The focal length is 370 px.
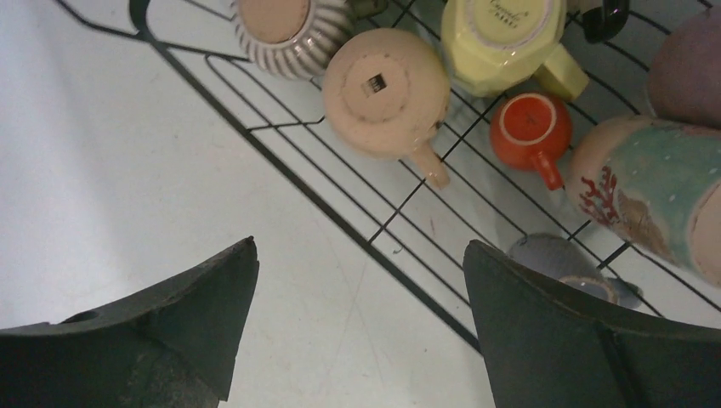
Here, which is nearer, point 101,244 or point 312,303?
point 312,303

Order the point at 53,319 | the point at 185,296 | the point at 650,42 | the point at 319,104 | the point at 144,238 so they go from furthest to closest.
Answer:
1. the point at 53,319
2. the point at 144,238
3. the point at 319,104
4. the point at 650,42
5. the point at 185,296

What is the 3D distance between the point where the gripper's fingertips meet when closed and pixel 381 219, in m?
0.243

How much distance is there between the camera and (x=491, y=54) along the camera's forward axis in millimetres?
221

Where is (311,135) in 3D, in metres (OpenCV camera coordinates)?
(-0.056, -0.074, 0.394)

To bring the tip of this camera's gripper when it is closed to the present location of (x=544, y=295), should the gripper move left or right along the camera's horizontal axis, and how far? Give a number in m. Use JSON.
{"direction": "right", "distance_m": 0.045}

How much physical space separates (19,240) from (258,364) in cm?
41.0

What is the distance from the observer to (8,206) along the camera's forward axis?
0.530 m

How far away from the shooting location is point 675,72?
24.8 centimetres

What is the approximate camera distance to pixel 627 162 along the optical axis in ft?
0.750

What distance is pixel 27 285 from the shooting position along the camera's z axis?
550mm

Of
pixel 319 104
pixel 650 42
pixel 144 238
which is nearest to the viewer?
pixel 650 42

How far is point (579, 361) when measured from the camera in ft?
0.231

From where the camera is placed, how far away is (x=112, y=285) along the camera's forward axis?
0.506 meters

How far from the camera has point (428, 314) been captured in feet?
1.306

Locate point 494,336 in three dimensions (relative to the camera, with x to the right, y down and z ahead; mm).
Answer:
(41, 41, 114)

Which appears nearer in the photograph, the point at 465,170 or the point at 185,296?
the point at 185,296

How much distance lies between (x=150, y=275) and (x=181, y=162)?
0.166 meters

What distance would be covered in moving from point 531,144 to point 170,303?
25.4 cm

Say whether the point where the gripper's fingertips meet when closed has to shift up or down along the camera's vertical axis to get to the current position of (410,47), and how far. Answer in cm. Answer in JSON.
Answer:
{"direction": "up", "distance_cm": 12.6}

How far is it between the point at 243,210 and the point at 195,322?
0.354 m

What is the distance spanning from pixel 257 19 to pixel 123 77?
26.3cm

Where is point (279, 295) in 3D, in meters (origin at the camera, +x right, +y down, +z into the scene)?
(-0.102, 0.110, 0.441)

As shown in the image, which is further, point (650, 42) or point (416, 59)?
point (650, 42)

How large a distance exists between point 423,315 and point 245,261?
306mm

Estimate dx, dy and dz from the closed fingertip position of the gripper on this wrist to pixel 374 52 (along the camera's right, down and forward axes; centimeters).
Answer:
(0.9, -12.3, 10.6)

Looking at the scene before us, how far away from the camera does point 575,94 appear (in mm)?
255
